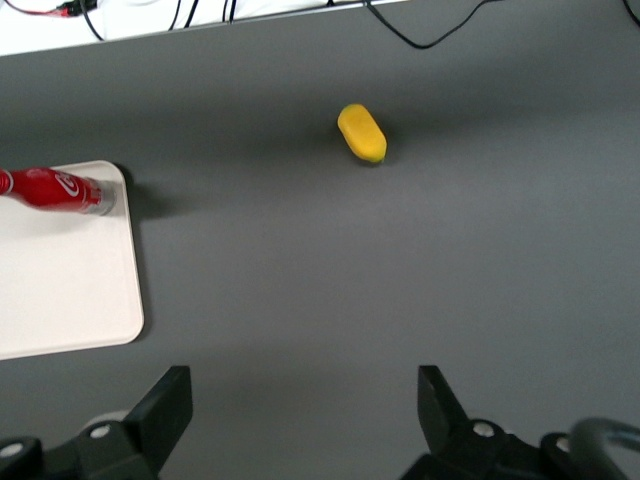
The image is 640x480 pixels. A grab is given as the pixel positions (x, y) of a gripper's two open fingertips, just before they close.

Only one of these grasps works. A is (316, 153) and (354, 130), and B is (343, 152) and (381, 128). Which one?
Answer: B

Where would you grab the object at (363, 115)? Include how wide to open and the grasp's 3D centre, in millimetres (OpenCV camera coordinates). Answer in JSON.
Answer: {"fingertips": [[342, 150], [380, 125]], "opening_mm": 63, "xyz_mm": [51, -142, 535]}

